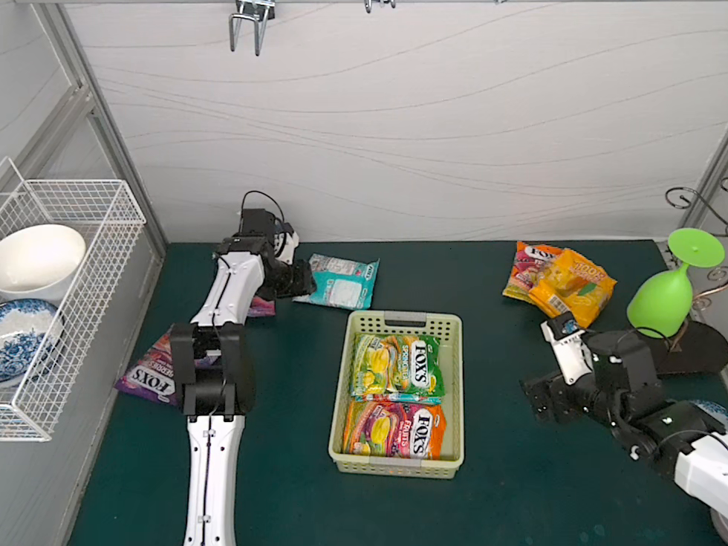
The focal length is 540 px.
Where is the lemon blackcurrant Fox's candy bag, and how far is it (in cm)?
(407, 429), 93.0 cm
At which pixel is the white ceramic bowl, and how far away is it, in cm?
(21, 261), 78.6 cm
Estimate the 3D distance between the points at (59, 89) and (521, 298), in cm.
93.2
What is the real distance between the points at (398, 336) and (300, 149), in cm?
42.0
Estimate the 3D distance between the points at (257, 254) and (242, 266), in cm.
4.0
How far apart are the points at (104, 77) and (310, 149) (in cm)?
37.7
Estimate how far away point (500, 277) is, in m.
1.17
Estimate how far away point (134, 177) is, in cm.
109.7
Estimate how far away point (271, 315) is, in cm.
111.0
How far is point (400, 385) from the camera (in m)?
0.97
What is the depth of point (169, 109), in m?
1.01
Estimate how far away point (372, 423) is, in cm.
93.6
